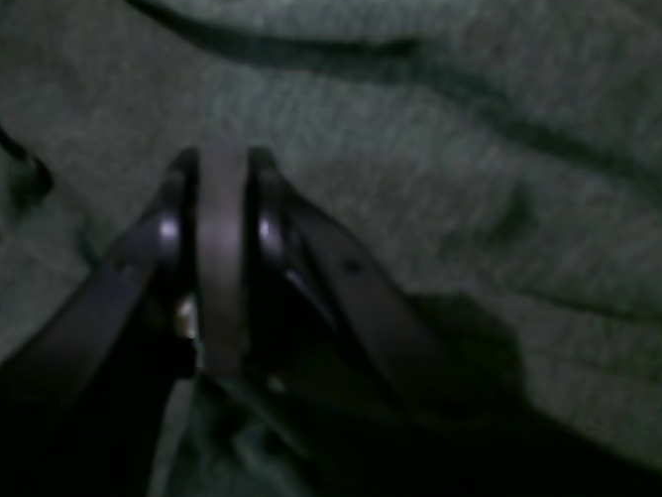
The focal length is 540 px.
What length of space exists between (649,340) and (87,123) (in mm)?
146

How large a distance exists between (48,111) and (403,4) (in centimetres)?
10.7

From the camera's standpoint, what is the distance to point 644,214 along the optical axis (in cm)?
11.5

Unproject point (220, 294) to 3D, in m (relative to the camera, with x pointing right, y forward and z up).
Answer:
(-0.018, 0.089, -0.007)

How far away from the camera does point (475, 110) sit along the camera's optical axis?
0.118 meters

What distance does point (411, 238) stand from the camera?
123 millimetres

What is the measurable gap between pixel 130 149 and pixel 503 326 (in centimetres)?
10.4

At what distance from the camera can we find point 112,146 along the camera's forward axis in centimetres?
14.4

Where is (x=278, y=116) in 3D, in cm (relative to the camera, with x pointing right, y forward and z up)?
(-1.3, 13.0, 3.2)

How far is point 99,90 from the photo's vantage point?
0.147 meters

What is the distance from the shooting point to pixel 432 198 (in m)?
0.120

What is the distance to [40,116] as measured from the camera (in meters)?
0.152

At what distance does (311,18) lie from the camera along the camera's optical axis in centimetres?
11.9

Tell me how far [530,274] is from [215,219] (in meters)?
0.069

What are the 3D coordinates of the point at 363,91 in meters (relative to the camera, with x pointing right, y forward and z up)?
(0.007, 0.125, 0.036)

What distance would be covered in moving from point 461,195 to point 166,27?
8.8cm

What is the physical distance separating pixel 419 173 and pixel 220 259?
0.053 m

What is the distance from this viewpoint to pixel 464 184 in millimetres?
119
